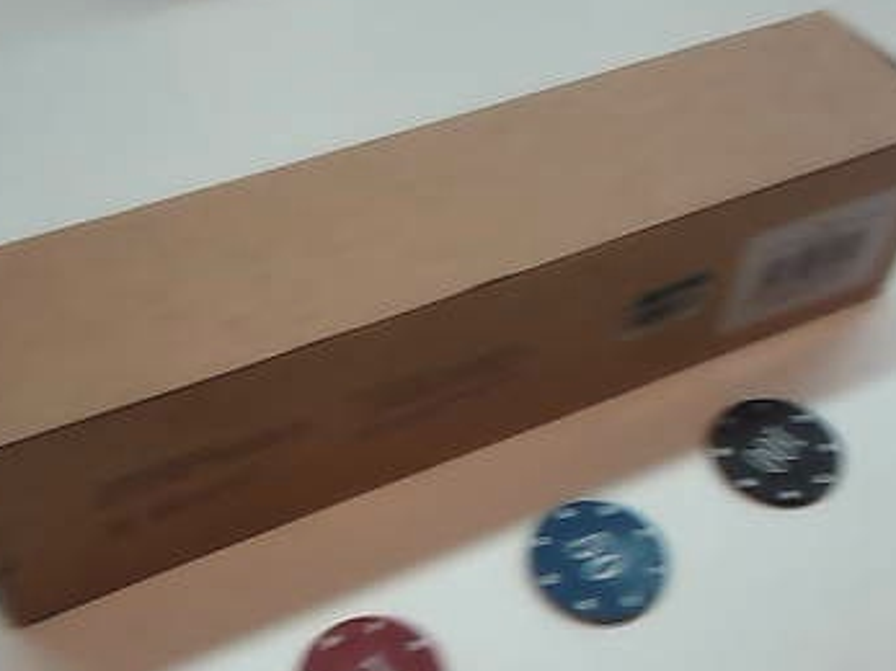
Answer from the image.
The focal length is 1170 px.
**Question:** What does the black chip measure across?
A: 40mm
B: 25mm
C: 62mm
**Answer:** A

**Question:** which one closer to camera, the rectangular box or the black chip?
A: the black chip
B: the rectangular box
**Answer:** B

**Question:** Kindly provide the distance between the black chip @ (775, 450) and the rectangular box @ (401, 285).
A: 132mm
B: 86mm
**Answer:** A

